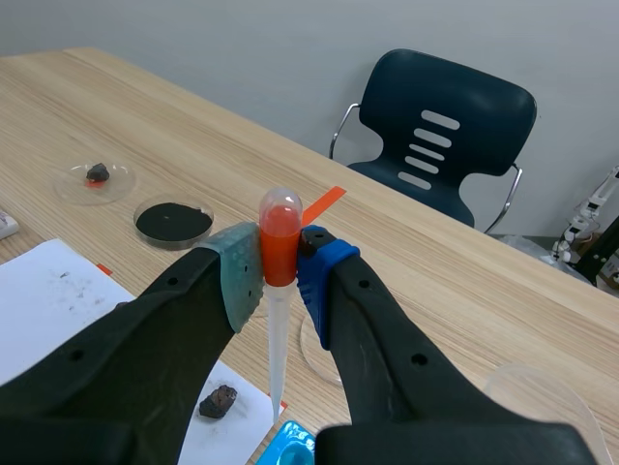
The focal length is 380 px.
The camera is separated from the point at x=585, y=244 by 170.1 cm.
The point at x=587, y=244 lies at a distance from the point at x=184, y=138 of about 182.1 cm.
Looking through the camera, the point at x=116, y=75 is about 71.1 cm away.
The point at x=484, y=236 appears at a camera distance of 55.0 cm.
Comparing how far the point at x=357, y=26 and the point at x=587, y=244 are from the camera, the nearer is the point at x=357, y=26.
